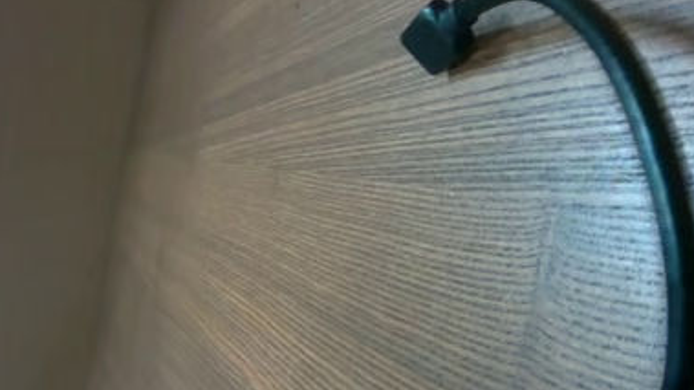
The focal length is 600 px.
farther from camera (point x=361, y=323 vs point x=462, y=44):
point x=361, y=323
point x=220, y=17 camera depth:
41.2cm
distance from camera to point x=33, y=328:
66.1cm
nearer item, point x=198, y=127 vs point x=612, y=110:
point x=612, y=110
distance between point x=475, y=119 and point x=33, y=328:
63.9cm
